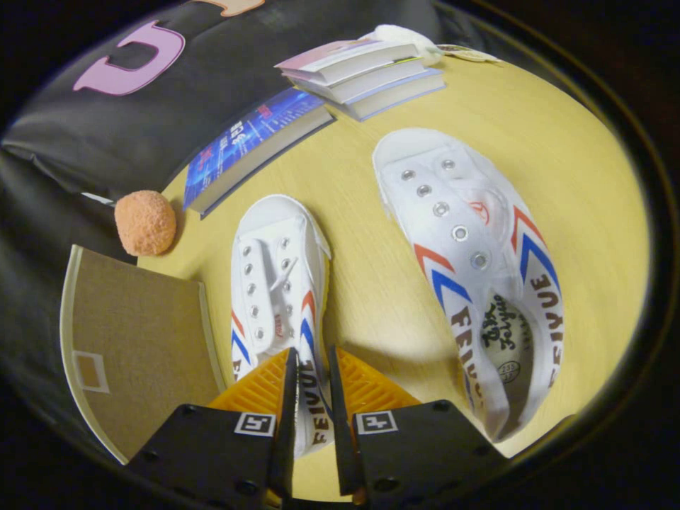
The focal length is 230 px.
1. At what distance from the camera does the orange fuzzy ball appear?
27.4 cm
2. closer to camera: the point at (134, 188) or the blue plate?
Can't see any blue plate
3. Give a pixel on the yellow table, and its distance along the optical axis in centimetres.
(374, 283), 17.4 cm
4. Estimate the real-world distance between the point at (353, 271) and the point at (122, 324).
21.9 cm
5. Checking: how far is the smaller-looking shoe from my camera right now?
16.0 cm
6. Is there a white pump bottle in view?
No
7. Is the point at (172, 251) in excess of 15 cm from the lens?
Yes
